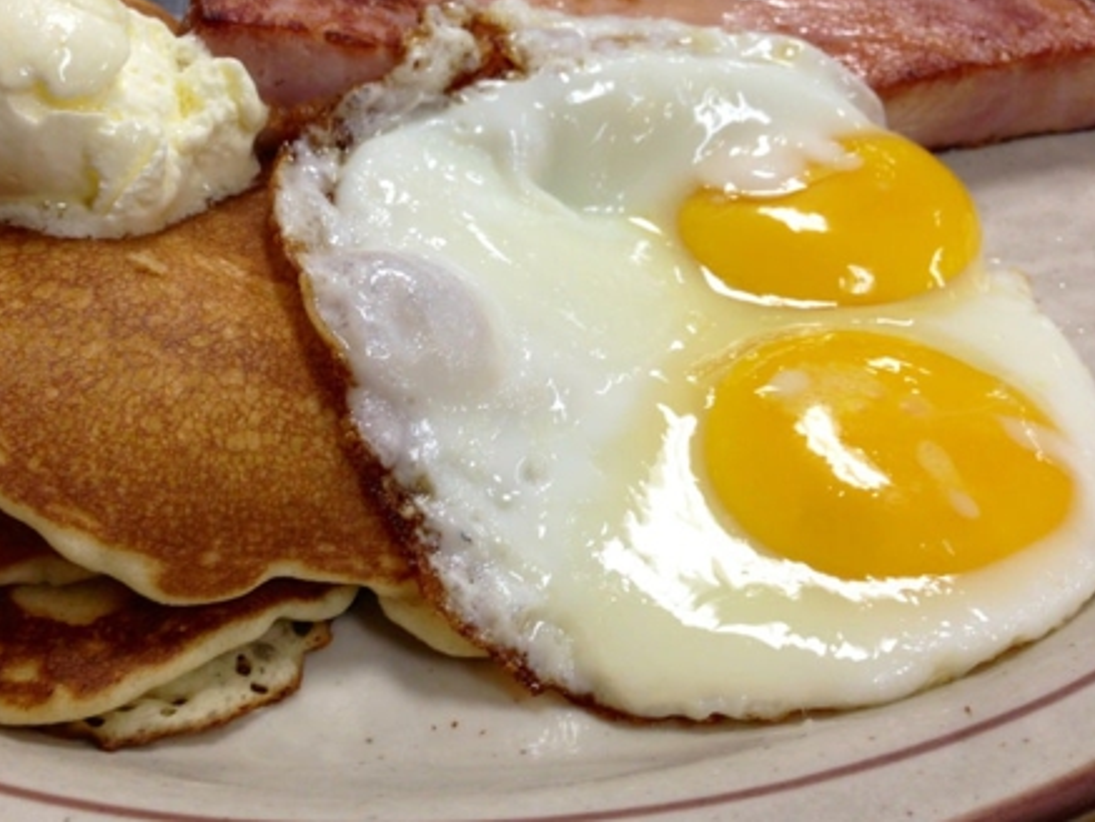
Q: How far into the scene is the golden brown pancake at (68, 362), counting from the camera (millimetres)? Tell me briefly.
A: Looks like 223 millimetres.
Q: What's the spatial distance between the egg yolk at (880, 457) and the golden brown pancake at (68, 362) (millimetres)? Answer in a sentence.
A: They're about 103 millimetres apart.
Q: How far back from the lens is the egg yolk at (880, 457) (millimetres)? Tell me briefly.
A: Approximately 229 millimetres.
